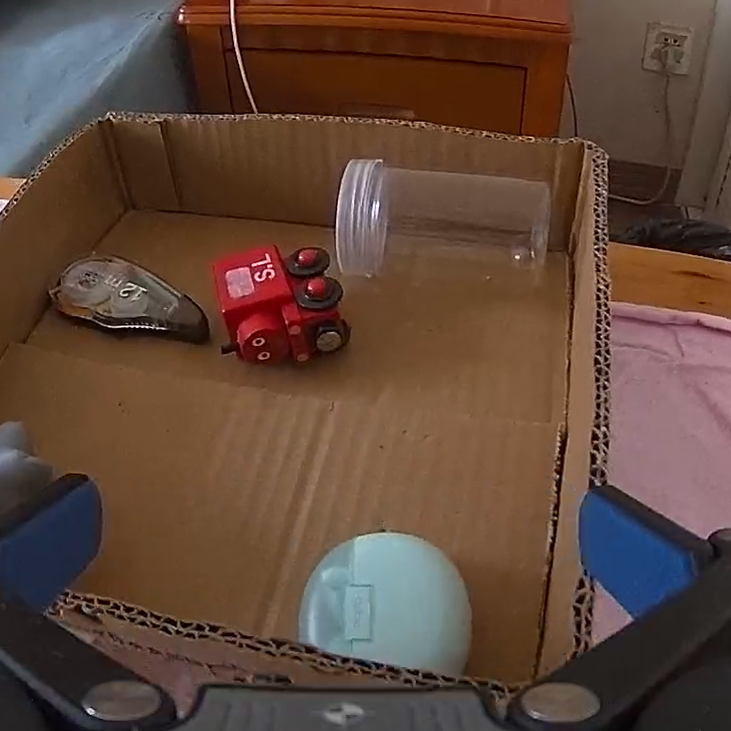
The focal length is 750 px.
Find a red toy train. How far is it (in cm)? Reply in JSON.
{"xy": [284, 309], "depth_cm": 29.3}
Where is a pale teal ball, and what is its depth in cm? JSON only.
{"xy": [385, 601], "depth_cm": 20.4}
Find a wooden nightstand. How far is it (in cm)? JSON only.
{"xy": [379, 29], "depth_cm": 81.3}
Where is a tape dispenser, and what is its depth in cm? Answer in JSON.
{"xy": [127, 299], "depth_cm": 32.7}
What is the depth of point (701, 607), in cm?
7.1
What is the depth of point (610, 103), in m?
1.218
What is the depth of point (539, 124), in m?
0.865
